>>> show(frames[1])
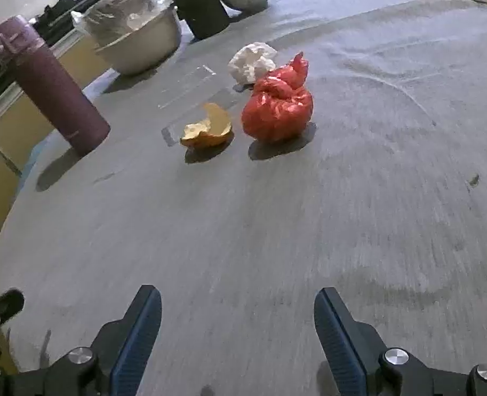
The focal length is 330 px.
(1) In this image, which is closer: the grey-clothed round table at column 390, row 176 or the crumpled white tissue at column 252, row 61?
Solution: The grey-clothed round table.
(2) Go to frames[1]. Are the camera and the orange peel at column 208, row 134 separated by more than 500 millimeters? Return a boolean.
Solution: False
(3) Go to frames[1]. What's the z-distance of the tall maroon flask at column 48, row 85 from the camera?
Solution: About 349 millimeters.
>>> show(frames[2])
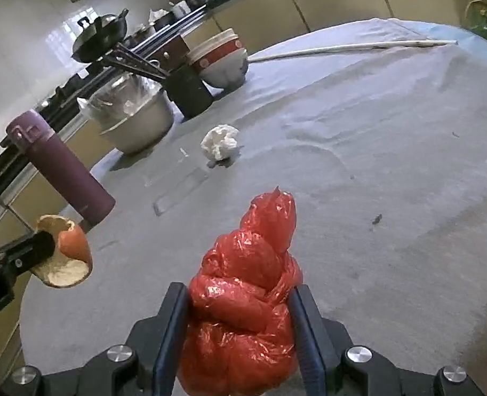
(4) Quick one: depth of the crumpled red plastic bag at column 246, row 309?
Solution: About 108 millimeters.
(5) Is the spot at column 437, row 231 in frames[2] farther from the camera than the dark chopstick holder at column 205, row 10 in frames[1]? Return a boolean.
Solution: False
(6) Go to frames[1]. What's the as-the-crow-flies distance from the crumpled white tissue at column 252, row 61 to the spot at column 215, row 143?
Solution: About 110 millimeters.
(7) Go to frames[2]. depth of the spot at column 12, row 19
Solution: About 1108 millimeters.
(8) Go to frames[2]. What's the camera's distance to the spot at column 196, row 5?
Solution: About 1726 millimeters.
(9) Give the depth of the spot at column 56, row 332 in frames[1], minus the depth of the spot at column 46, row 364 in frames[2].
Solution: -71 millimeters.
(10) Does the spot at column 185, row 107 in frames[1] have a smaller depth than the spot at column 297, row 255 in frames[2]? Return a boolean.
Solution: False
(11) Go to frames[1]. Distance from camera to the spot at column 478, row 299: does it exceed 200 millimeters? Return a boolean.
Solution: False
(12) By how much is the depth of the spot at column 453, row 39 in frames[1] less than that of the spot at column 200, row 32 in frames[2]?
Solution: 1153 millimeters.
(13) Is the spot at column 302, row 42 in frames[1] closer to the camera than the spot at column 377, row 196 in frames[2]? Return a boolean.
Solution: False
